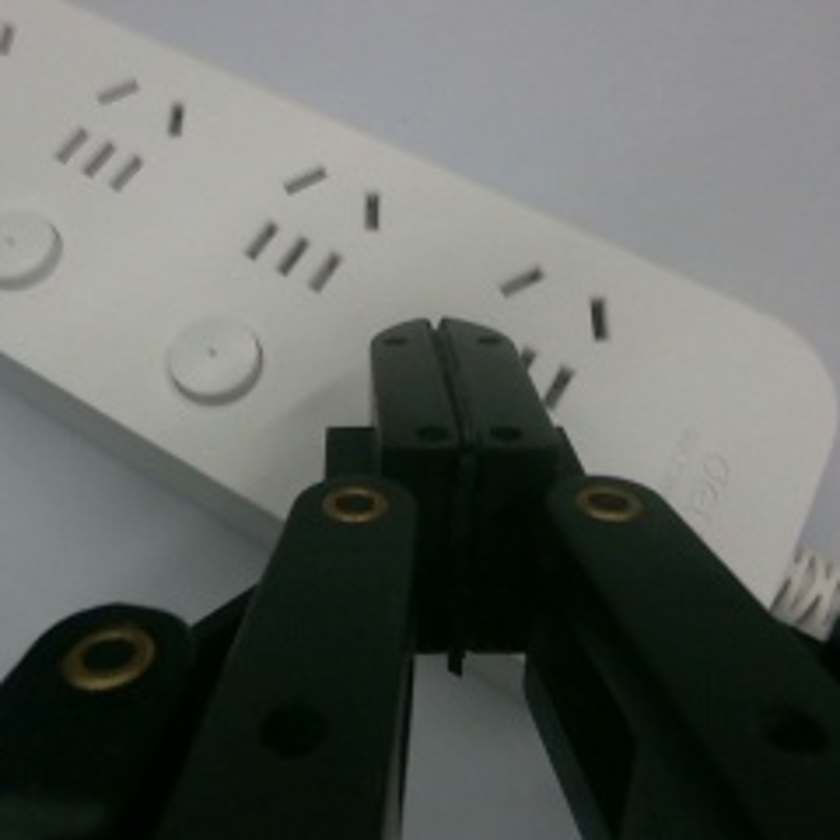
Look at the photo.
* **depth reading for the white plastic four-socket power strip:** 5 inches
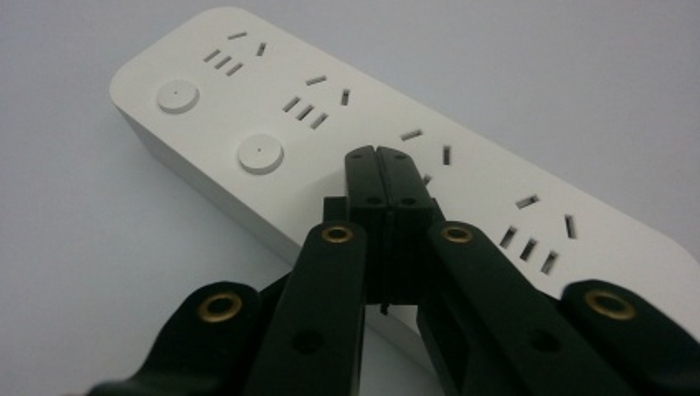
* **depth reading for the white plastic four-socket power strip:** 5 inches
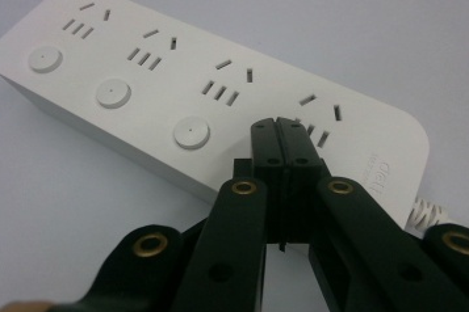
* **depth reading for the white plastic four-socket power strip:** 5 inches
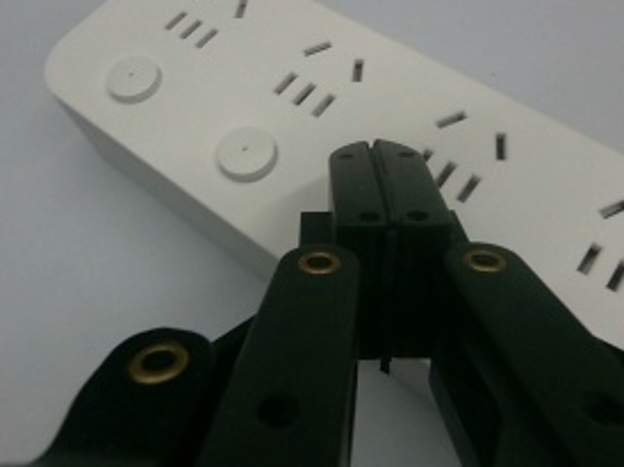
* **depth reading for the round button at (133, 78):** 5 inches
